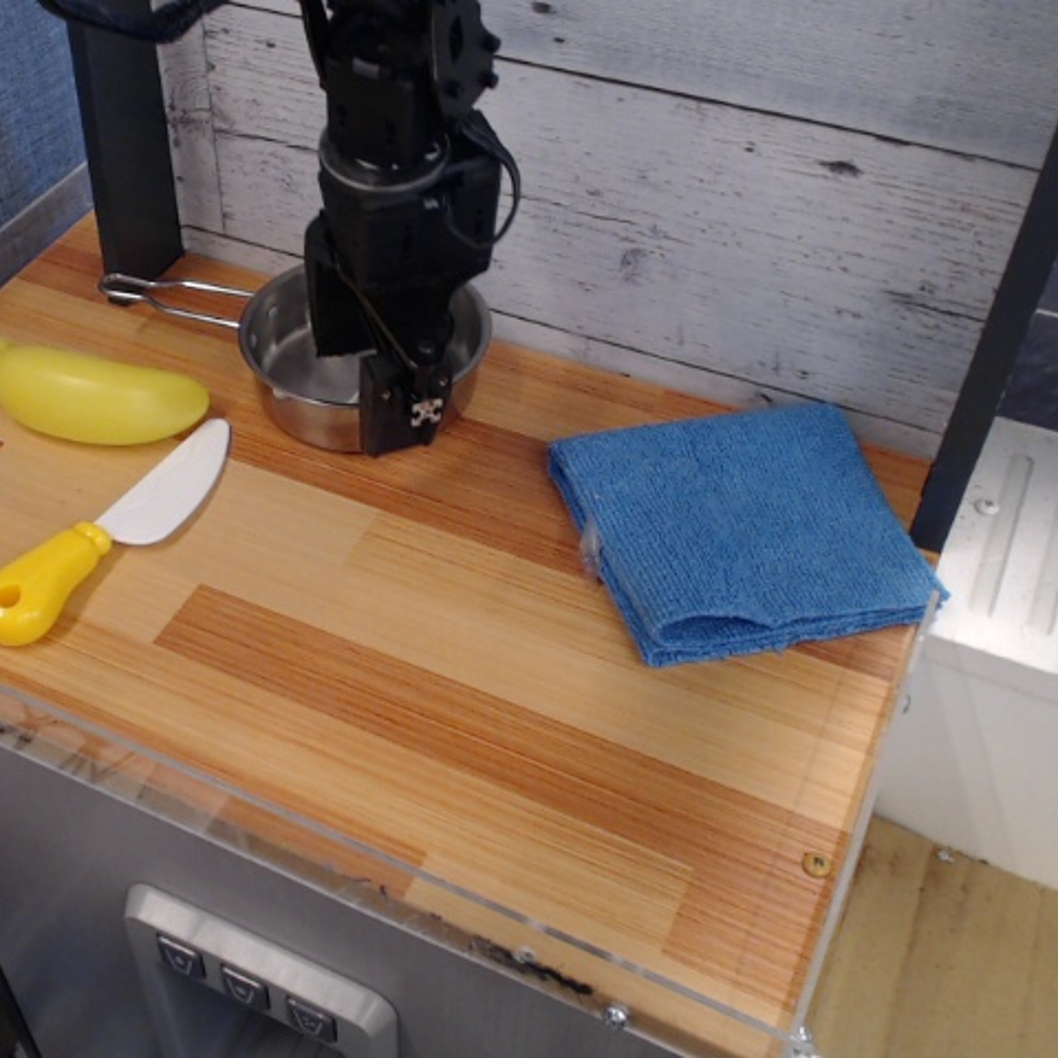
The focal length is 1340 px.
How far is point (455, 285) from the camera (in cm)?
43.7
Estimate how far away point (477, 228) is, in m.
0.43
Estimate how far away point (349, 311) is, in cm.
49.7
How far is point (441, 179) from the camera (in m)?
0.41
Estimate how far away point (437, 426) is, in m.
0.46
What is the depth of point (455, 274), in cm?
44.0
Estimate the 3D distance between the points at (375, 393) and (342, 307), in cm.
6.9
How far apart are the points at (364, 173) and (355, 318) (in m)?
0.10
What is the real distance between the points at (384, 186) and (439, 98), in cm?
3.1
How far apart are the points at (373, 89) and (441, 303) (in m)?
0.08
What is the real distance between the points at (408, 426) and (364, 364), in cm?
3.8
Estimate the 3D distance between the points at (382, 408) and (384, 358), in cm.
1.7
